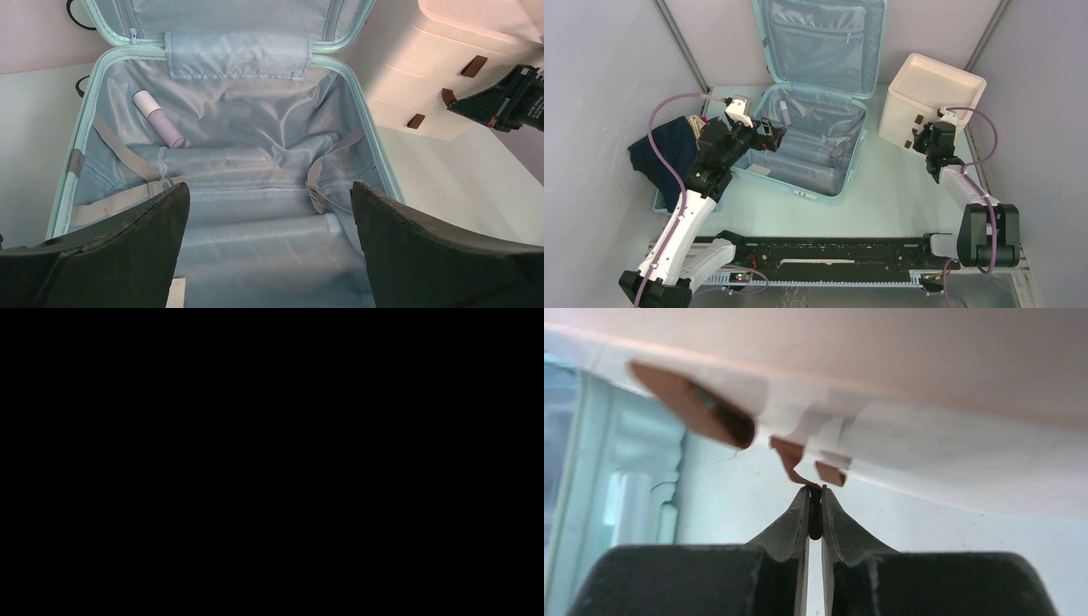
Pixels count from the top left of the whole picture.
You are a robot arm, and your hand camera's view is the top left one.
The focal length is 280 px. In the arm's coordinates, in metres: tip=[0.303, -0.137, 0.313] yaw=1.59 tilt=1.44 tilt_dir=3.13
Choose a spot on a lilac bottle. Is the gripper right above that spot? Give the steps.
Lilac bottle: at (159, 119)
Where the gripper would land: (232, 274)
Offset right in the picture ≈ -0.140 m
Offset up in the picture ≈ 0.236 m
Picture right, in the arm's axes = (cos(yaw), sin(yaw)) = (cos(1.59), sin(1.59)) = (-0.019, 1.000)
Picture up, in the arm's axes = (-sin(yaw), cos(yaw)) = (-1.000, -0.019)
Move = offset right × picture right + offset up × picture up = -0.140 × (-0.019, 1.000) + 0.236 × (-1.000, -0.019) = (-0.233, -0.144) m
Goal = tip + move = (0.303, -0.137) + (-0.233, -0.144) = (0.070, -0.281) m
Distance to move = √((-0.233)² + (-0.144)²) = 0.274 m
Lined up (within 0.02 m)? 0.274 ≥ 0.02, so no
